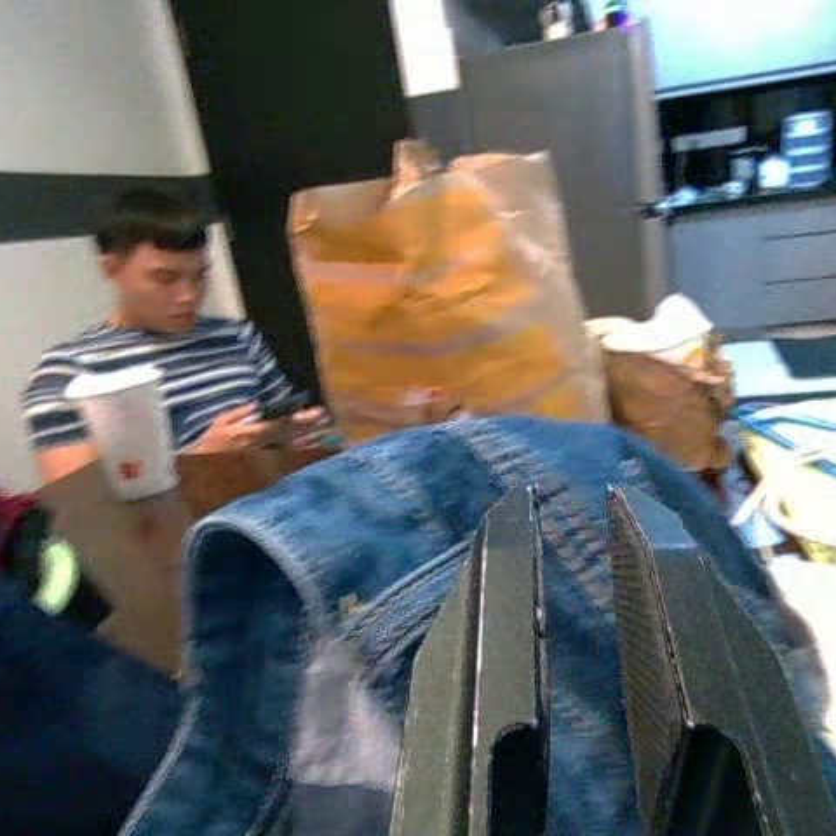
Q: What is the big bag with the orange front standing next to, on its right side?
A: A smaller, opened brown bag is next to it on the right.
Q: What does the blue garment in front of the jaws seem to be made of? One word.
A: Denim
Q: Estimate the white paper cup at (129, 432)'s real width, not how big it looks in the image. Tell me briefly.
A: My estimate is 7.6cm.
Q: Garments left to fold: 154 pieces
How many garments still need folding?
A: 154 pieces
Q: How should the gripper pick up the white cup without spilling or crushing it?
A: Grip gently, keep it upright
